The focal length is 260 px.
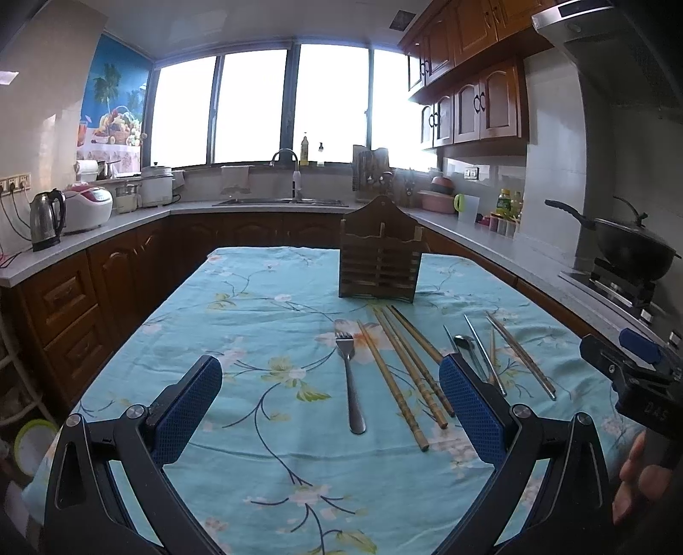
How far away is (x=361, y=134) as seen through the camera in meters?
1.90

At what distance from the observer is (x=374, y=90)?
1.76 meters

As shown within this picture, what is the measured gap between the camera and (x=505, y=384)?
25.5cm

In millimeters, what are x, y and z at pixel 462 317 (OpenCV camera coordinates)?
(233, 65, 414)

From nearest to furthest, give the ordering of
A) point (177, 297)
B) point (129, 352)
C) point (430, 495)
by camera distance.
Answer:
point (430, 495), point (129, 352), point (177, 297)

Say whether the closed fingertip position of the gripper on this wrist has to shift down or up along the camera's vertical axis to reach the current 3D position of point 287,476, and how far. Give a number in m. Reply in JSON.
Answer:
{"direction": "down", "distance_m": 0.117}

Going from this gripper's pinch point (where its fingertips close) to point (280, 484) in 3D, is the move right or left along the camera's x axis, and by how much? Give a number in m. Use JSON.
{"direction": "left", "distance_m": 0.036}

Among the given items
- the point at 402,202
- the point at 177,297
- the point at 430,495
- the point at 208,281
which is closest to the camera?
the point at 430,495

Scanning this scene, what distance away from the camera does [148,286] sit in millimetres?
1168

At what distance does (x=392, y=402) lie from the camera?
9.58 inches

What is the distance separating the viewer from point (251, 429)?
0.661ft

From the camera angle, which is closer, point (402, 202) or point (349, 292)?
point (349, 292)

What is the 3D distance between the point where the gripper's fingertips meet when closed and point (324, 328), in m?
0.25

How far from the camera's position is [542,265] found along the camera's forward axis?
0.60 meters

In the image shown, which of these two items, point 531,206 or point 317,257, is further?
point 531,206

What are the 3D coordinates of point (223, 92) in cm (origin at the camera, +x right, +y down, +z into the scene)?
(-89.6, -159.8, 168.9)

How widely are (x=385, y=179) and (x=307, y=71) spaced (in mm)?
1194

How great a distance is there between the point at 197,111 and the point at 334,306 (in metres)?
2.27

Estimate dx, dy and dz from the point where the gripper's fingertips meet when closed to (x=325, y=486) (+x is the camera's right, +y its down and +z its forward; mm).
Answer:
(-2, 121, 25)

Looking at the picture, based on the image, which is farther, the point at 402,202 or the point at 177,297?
the point at 402,202

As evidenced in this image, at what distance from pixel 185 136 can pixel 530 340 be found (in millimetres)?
2519

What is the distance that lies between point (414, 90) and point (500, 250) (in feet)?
5.00

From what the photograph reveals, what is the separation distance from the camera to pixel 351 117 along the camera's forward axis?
184.6 cm

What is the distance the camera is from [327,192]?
1887 millimetres

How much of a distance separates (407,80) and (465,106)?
75.3 centimetres

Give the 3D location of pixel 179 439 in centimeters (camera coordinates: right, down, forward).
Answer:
(-4.9, 5.2, 6.4)

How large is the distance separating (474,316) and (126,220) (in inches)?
58.21
